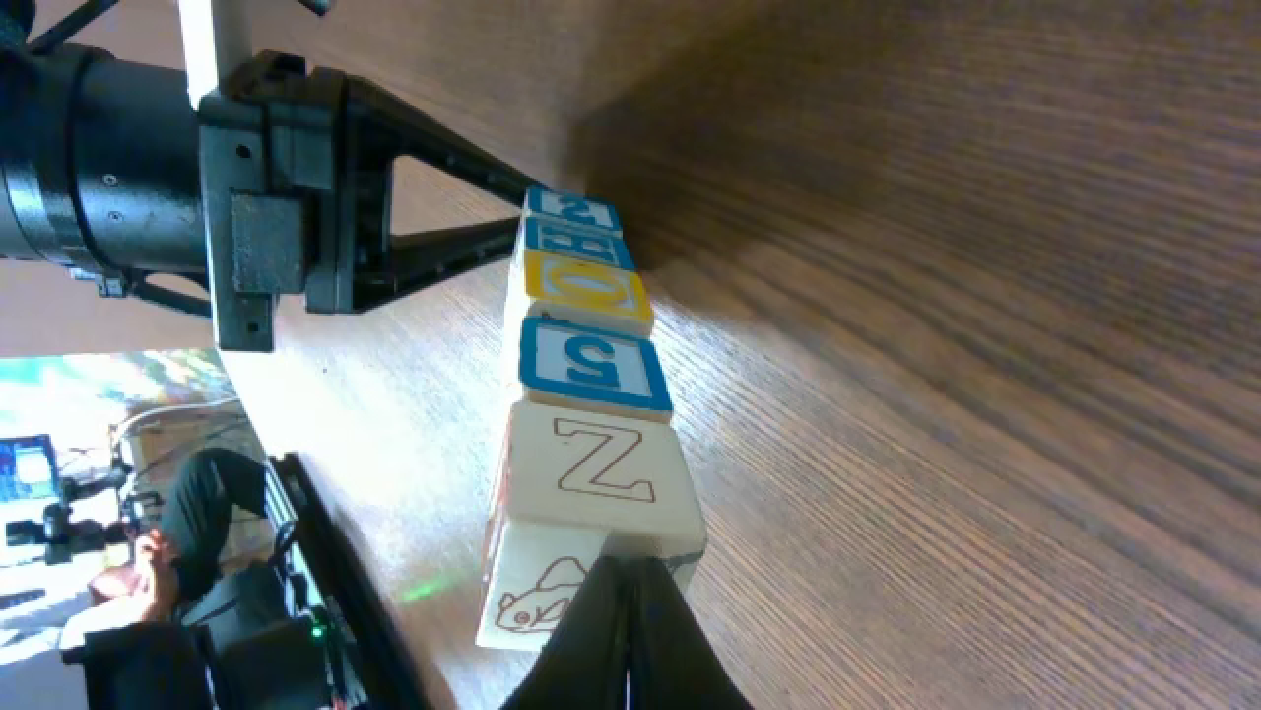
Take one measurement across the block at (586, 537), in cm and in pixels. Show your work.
Physical size ≈ 3.2 cm
Endpoints: (491, 522), (699, 555)
Apparent size = √((699 − 491)² + (555 − 522)²) = 211 px
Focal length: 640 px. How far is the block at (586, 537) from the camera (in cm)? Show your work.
Distance = focal length × physical size / apparent size = 640 × 3.2 / 211 = 9.7 cm
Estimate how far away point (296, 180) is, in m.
0.16
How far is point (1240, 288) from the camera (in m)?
0.11
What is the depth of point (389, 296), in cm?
20.4
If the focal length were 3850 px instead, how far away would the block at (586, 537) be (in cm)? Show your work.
Distance = focal length × physical size / apparent size = 3850 × 3.2 / 211 = 58.4 cm
